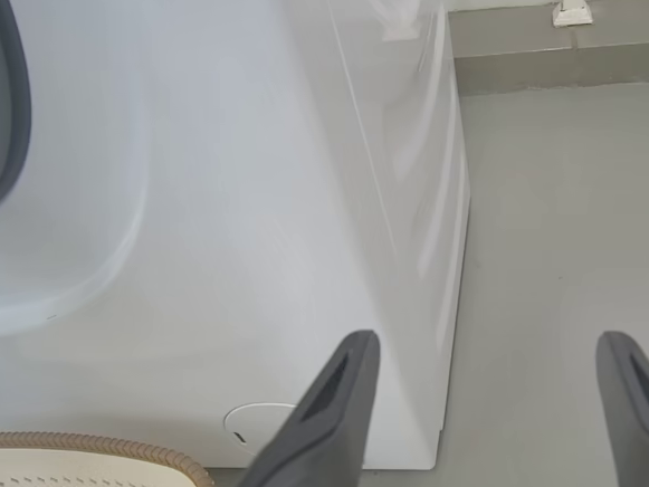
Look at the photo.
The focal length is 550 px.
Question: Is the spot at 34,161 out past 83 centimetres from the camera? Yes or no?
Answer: no

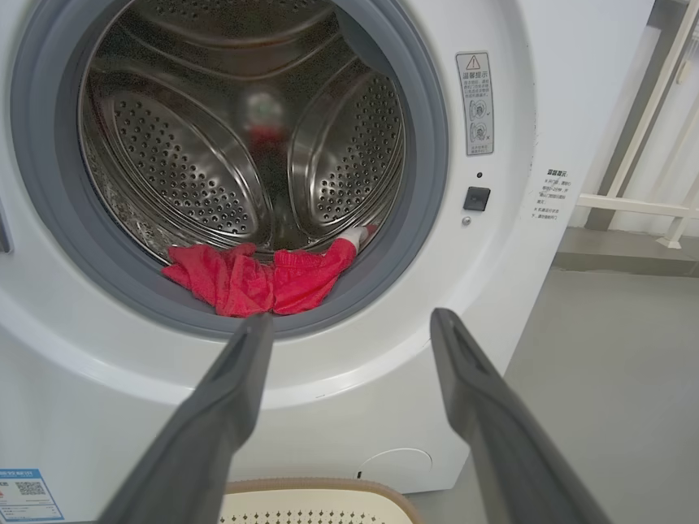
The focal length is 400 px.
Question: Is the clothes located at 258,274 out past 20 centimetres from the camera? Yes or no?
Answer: yes

